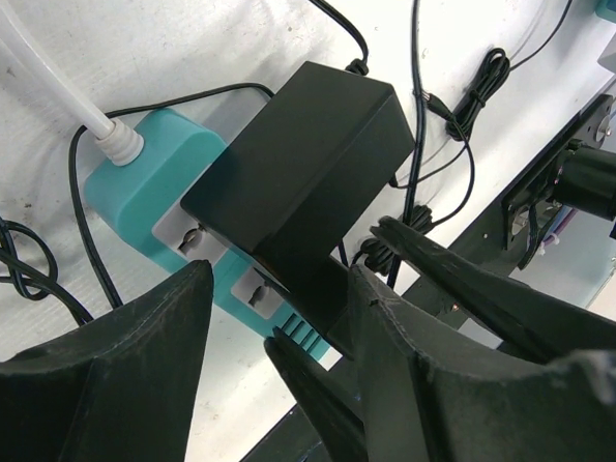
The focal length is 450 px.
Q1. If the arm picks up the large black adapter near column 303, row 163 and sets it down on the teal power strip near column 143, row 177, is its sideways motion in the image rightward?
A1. no

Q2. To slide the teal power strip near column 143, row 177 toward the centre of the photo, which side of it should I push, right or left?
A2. left

